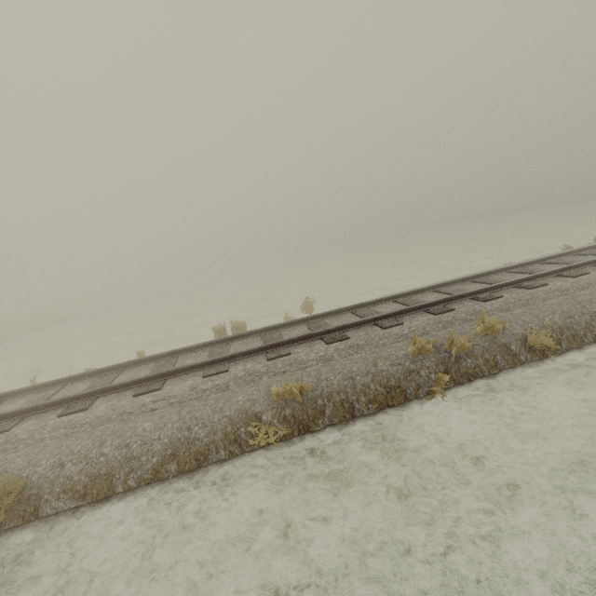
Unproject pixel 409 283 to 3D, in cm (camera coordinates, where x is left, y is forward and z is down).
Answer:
(-647, 1733, -84)

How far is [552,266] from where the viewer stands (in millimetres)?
9617

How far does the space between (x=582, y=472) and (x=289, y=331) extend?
6223 mm

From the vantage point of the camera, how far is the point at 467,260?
68.5ft

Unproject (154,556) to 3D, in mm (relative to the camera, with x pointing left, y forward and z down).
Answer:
(1956, 4051, 3513)

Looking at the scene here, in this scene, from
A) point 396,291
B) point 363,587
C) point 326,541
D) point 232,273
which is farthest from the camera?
point 232,273

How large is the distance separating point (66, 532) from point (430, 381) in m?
6.22

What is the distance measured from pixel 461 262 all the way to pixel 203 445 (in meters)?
20.9

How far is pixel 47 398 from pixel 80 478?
340 centimetres

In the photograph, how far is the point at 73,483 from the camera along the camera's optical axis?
4.58m

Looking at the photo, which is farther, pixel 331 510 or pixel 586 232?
pixel 586 232

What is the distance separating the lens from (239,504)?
14.8ft

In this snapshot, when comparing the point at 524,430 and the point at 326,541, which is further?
the point at 524,430

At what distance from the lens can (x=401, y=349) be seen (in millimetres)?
6160

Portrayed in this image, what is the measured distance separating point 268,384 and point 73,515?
346 cm

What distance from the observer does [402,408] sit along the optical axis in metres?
5.32

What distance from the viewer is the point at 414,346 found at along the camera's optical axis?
18.7ft

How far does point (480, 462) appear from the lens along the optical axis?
4.49 meters

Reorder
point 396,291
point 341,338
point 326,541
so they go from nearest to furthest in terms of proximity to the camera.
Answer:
point 326,541, point 341,338, point 396,291

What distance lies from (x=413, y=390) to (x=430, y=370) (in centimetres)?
53

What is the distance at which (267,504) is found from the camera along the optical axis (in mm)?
4477

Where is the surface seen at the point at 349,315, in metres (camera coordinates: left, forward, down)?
(-1.53, 8.83, 0.51)
